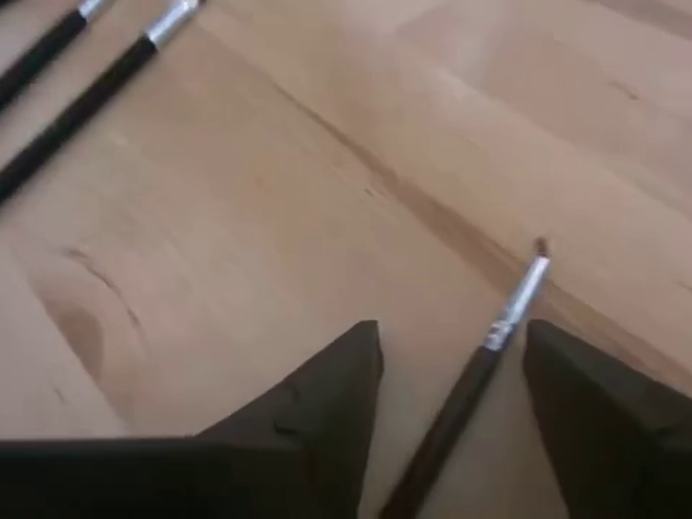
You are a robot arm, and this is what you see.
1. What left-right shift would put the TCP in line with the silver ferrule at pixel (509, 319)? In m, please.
right: 0.012
